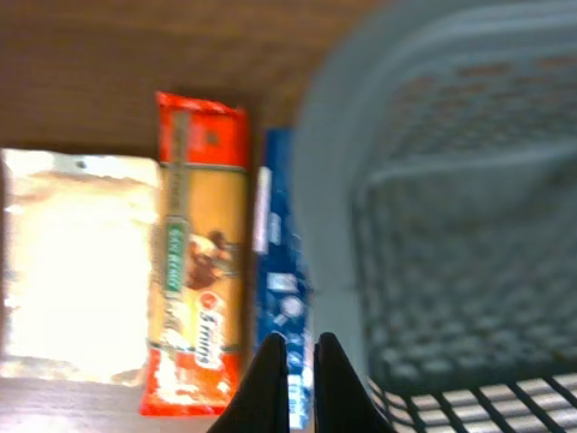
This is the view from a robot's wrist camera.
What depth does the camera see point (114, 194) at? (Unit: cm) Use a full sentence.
The depth of point (114, 194) is 41.2cm.

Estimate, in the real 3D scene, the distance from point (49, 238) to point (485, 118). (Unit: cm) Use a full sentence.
The actual distance between point (49, 238) and point (485, 118) is close to 46.2cm.

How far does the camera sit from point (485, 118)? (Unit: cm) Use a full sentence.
The camera is separated from point (485, 118) by 37.8cm.

